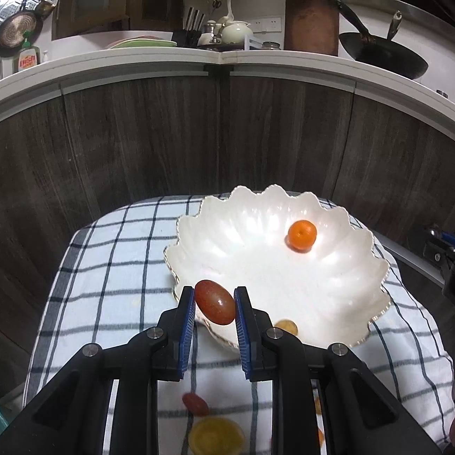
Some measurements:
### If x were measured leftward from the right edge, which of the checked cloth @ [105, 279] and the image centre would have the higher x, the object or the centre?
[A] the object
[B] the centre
A

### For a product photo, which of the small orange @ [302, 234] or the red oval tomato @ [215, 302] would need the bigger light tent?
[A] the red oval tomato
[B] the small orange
B

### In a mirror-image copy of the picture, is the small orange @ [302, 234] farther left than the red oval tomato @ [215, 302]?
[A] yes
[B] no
A

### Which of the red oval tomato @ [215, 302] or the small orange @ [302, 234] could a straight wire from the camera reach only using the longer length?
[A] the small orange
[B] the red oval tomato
A

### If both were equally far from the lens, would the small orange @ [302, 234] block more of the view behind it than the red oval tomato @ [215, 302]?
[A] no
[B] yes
B

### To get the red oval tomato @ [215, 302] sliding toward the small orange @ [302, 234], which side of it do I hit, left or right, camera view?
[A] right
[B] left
B

